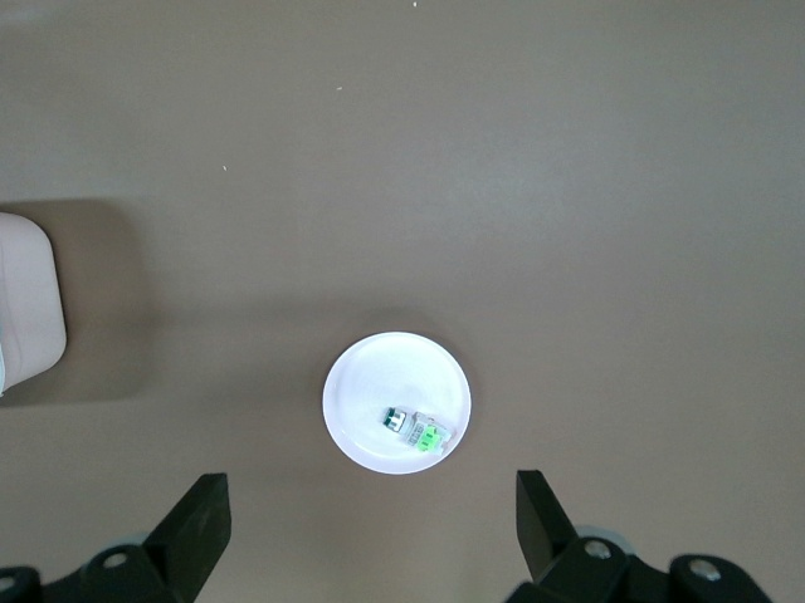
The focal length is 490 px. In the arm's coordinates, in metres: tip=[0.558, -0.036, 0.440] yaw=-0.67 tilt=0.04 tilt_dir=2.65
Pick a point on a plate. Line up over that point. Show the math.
Plate: pixel (390, 369)
Spot straight below the gripper: (408, 307)
Error right in the picture ≈ -0.022 m
Error up in the picture ≈ -0.076 m
Picture right, in the arm's axes = (cos(yaw), sin(yaw)) = (cos(-0.67), sin(-0.67)) = (0.784, -0.621)
Picture up, in the arm's axes = (-sin(yaw), cos(yaw)) = (0.621, 0.784)
Move = error right × picture right + error up × picture up = -0.022 × (0.784, -0.621) + (-0.076) × (0.621, 0.784) = (-0.064, -0.046) m
Goal = tip + move = (0.558, -0.036) + (-0.064, -0.046) = (0.494, -0.082) m
Length of the move = √((-0.064)² + (-0.046)²) = 0.079 m
Lined up to begin with (within 0.02 m)? 0.079 ≥ 0.02, so no
